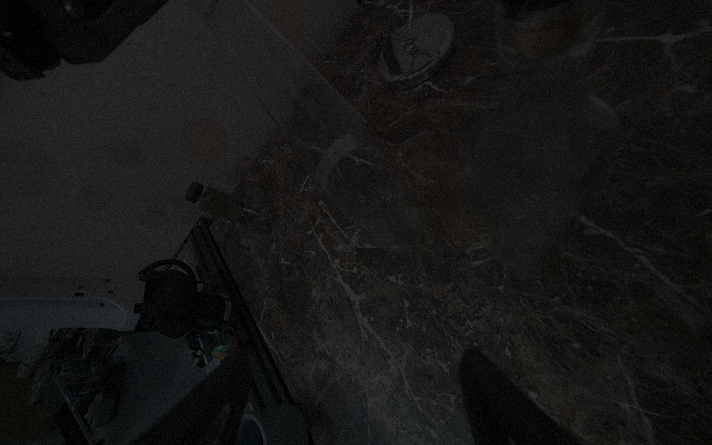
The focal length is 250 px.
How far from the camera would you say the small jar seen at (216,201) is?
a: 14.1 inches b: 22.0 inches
b: 22.0 inches
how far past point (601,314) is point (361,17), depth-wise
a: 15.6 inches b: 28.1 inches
a: 15.6 inches
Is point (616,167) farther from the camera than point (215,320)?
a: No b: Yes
a: No
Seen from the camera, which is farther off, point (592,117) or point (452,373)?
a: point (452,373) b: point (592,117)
a: point (452,373)
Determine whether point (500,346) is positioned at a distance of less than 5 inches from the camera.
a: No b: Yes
a: No
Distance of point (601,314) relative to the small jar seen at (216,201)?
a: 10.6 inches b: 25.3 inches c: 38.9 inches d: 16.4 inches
b: 25.3 inches
